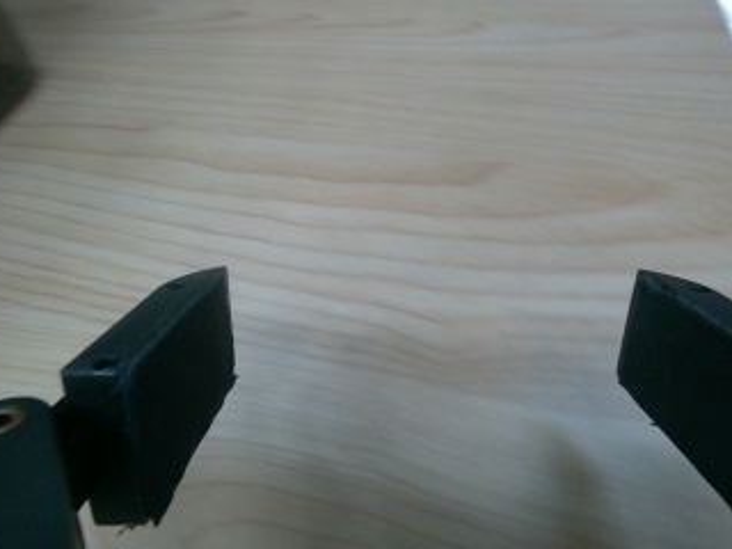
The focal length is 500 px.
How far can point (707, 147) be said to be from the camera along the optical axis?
0.165 metres

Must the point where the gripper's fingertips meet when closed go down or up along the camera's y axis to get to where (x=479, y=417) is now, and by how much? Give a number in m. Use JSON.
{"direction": "down", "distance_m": 0.027}

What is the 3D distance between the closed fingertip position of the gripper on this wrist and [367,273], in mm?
34

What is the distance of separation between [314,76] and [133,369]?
173 millimetres

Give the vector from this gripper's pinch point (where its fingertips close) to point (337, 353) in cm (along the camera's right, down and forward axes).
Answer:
(-1.9, 1.4, 1.7)

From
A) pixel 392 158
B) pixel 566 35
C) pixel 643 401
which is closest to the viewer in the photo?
pixel 643 401

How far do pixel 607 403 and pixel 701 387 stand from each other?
42 mm

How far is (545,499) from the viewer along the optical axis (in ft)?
0.341

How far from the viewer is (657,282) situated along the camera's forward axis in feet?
0.282

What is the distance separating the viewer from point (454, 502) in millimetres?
105

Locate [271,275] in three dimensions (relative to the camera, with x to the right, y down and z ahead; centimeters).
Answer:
(-2.8, 0.0, 14.6)

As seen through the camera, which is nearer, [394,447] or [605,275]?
[394,447]

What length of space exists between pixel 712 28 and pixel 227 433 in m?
0.251

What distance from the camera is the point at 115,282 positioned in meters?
0.149

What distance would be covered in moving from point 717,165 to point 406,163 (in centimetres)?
10.2

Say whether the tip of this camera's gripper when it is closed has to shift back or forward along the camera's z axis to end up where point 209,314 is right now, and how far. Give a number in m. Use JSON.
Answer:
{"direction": "back", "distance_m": 0.026}

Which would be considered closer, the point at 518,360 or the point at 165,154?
the point at 518,360

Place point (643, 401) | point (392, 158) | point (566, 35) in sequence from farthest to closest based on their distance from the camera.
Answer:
point (566, 35), point (392, 158), point (643, 401)

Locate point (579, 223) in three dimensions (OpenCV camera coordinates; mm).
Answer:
(65, -16, 149)

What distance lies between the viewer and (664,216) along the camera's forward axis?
148 mm

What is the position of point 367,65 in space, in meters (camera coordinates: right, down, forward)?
(0.001, -0.089, 0.211)

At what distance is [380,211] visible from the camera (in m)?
0.158

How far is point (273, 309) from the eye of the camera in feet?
0.454

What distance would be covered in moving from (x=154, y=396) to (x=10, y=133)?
18.8cm

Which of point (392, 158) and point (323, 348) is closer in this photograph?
point (323, 348)

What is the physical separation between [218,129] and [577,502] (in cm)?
16.9

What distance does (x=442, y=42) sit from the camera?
218mm
